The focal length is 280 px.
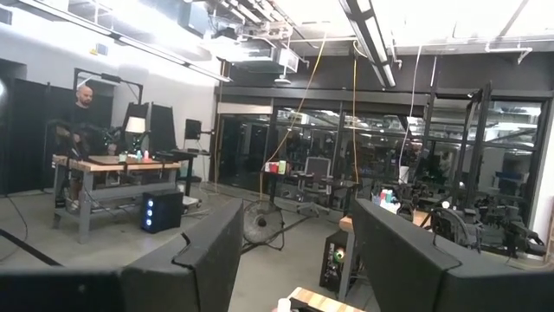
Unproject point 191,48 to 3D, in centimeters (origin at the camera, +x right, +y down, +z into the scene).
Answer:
(-148.2, -186.7, 475.4)

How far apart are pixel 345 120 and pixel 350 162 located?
745 millimetres

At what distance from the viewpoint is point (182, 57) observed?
4.651 metres

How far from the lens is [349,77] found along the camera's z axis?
4897 millimetres

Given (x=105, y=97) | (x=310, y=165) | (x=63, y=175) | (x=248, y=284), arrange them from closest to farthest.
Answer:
(x=248, y=284), (x=63, y=175), (x=105, y=97), (x=310, y=165)

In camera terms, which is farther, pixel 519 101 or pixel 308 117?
pixel 308 117

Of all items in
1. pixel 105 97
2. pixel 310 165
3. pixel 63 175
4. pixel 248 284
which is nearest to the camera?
pixel 248 284

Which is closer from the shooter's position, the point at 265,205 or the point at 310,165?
the point at 265,205

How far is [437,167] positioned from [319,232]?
2.063m

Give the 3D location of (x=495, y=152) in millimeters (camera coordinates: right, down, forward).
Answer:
(3123, -95, 3995)

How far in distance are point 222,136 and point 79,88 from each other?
103.74 inches

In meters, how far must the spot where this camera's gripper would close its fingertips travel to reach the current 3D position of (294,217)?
4.971

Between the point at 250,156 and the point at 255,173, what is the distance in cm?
35.3

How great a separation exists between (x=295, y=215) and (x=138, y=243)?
2666 mm

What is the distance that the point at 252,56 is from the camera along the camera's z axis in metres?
4.734

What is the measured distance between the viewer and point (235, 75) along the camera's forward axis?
5.627 m

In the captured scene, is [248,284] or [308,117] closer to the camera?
[248,284]

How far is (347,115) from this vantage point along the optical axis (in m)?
4.894

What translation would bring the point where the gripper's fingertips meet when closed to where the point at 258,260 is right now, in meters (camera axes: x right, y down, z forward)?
(-0.236, 1.106, 2.991)

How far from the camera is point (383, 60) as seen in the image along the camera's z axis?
9.874ft

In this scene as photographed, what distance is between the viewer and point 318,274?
295.2 centimetres

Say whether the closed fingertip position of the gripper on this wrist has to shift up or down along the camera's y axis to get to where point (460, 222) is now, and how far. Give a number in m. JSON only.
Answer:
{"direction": "down", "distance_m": 0.112}

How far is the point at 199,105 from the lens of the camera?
17.167 ft

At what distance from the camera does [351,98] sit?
487.5cm

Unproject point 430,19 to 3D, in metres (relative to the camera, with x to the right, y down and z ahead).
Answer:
(1.875, -1.717, 3.426)

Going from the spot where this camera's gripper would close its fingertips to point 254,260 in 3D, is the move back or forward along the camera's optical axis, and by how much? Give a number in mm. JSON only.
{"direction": "forward", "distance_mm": 2979}

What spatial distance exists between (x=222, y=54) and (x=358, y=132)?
8.981 feet
